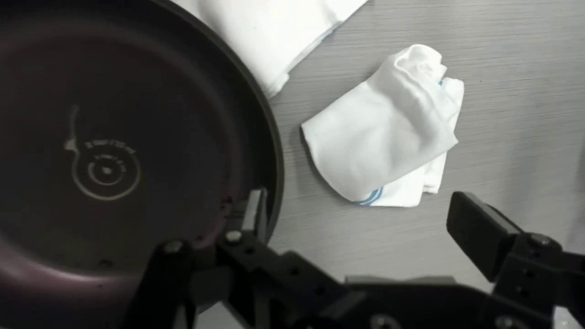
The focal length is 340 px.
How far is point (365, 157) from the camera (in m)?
0.364
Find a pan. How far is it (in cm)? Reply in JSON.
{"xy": [136, 101], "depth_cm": 29.7}
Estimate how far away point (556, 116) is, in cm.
42.9
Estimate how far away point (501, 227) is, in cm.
12.8
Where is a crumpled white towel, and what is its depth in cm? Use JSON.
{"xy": [380, 133], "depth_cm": 36.3}
